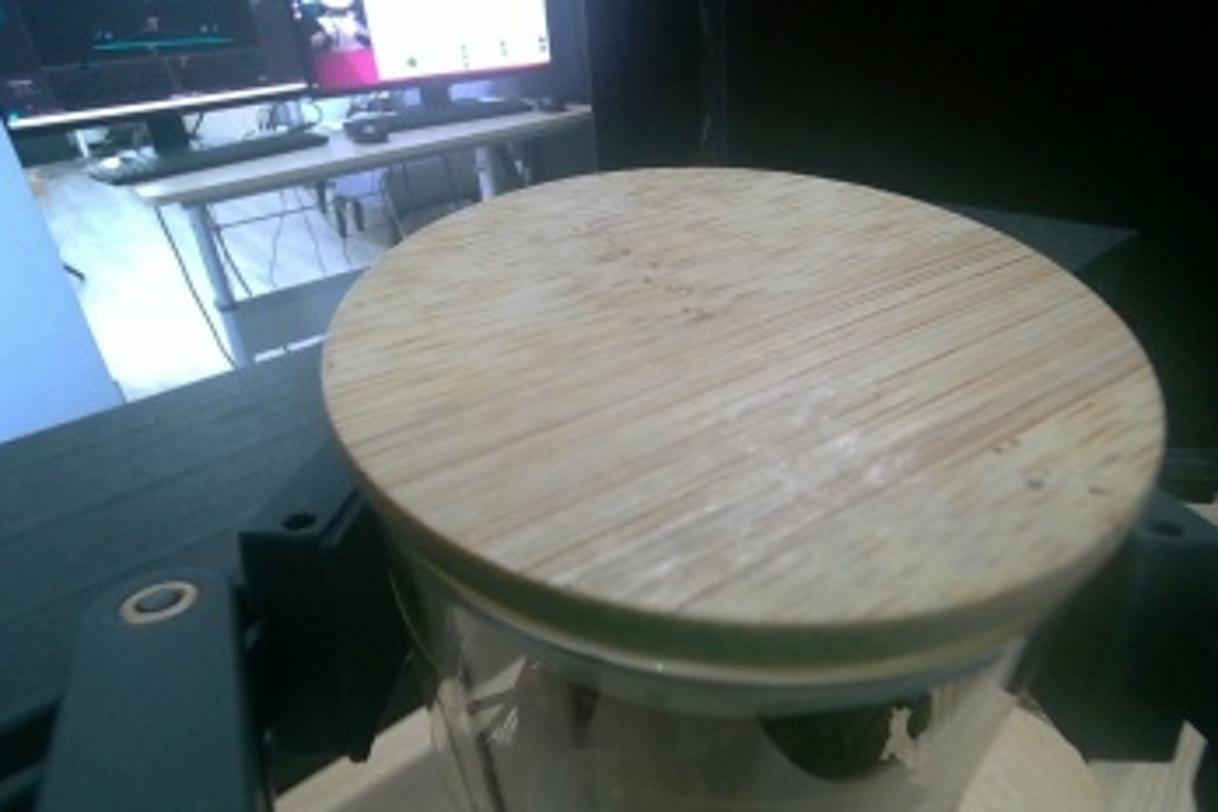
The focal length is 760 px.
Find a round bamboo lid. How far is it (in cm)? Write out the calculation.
Location: (743, 407)
Opposite edges: (341, 442), (1163, 442)
Apparent span = 1163 - 341 = 822 px
Physical span ≈ 6.8 cm
Depth = focal length × physical span / apparent span = 760 × 6.8 / 822 = 6.3 cm
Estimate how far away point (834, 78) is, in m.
1.308
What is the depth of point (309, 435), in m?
0.258
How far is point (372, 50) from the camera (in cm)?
177.9
